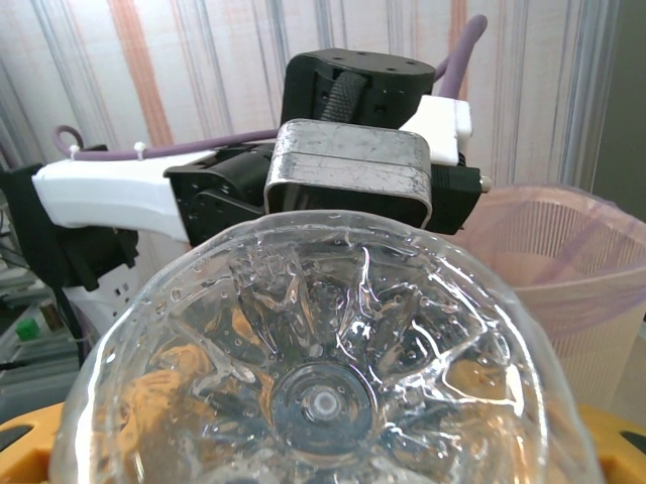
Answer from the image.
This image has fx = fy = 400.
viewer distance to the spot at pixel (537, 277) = 23.7 in
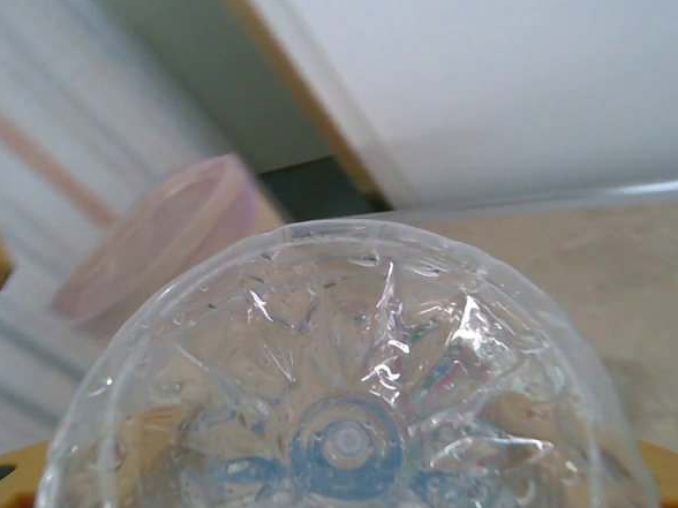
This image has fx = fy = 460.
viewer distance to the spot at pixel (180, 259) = 16.8 in
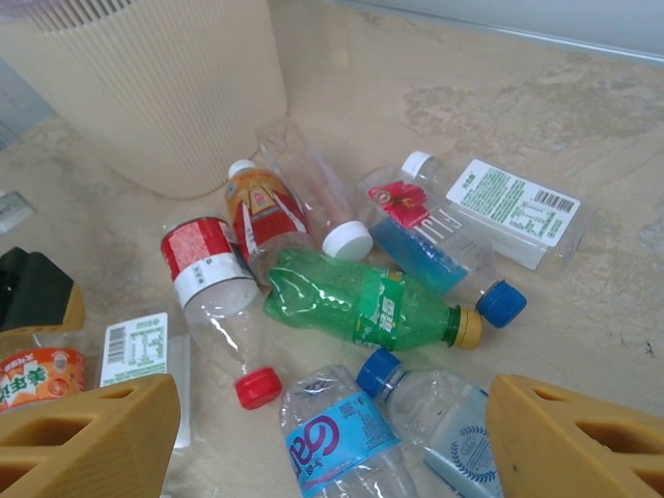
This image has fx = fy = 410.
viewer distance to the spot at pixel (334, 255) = 13.0 in
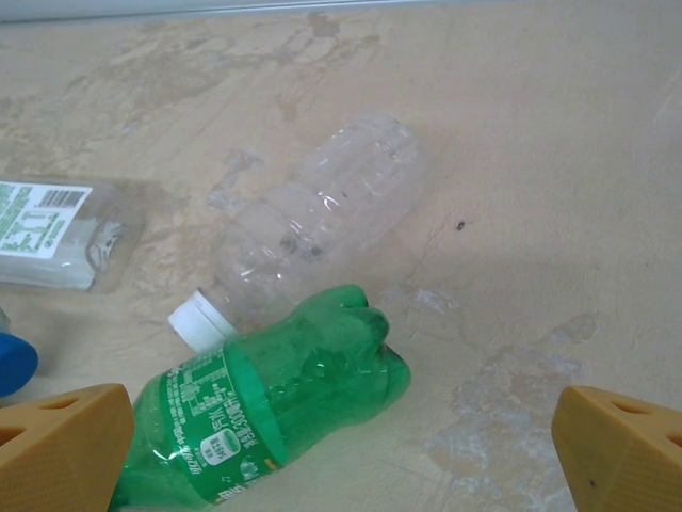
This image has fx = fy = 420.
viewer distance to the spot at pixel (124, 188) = 12.3 in
